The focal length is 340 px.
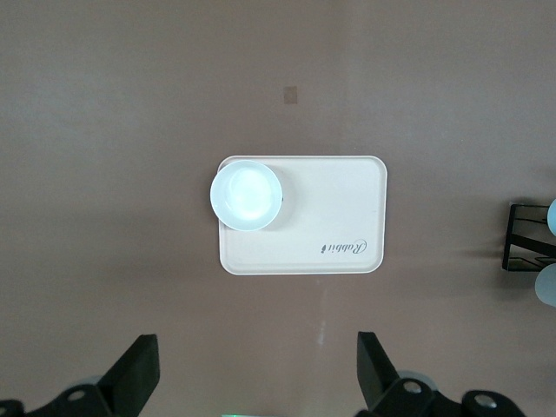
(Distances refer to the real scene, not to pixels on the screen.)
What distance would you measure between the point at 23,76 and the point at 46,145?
0.384ft

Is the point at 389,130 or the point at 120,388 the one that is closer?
the point at 120,388

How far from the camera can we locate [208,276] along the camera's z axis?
63.6 centimetres

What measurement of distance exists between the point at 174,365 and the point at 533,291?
73.2 centimetres

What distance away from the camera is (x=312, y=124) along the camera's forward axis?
600mm

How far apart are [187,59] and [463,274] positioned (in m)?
0.652

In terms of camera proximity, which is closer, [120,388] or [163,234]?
[120,388]

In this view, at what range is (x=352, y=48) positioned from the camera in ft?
1.907

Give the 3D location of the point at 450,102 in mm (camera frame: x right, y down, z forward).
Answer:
(306, -197, 603)

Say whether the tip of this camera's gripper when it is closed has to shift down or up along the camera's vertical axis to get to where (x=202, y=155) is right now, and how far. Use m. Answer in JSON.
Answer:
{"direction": "up", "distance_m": 0.164}

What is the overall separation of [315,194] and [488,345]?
18.80 inches

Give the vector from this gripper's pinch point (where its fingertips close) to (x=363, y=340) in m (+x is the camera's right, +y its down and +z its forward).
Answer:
(0.045, -0.008, -0.023)

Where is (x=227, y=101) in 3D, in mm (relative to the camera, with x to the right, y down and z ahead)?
(-94, -194, 587)

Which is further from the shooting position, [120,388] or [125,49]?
[125,49]

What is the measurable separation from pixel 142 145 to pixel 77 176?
129 millimetres

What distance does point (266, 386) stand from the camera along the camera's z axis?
676 mm

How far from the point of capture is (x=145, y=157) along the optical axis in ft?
1.957

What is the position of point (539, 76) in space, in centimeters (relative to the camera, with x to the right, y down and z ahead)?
(46.7, -24.6, 60.2)

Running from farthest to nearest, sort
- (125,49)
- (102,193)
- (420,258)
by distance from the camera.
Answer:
(420,258) > (102,193) > (125,49)

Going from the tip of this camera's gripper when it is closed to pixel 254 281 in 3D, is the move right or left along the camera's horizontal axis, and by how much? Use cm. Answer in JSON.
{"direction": "left", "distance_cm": 3.9}

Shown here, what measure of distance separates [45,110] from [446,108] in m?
0.706

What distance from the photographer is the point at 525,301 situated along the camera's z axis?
0.671 meters

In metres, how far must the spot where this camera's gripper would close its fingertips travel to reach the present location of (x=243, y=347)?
0.540

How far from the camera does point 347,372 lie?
26.73 inches

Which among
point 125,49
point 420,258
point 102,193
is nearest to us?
point 125,49

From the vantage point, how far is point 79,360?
651mm

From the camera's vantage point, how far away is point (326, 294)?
0.651m
